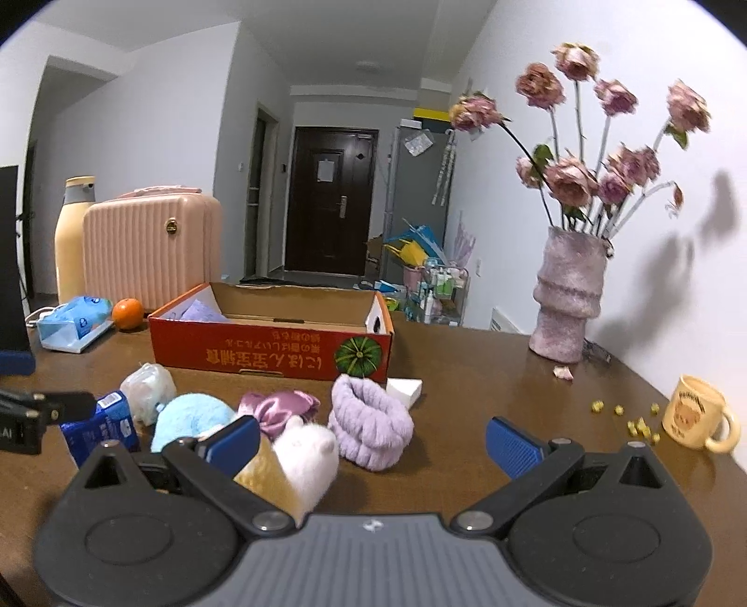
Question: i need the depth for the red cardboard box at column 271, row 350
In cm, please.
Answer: roughly 41.1 centimeters

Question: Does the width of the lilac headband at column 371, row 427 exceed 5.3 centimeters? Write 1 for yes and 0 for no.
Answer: 1

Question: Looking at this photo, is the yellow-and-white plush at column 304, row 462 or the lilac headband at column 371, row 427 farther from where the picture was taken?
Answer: the lilac headband

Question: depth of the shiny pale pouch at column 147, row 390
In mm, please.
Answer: roughly 270 millimeters

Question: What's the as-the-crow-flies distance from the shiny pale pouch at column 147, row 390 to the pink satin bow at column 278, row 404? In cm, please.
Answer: roughly 13.5 centimeters

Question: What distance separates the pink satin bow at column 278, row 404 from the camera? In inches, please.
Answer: roughly 10.3 inches

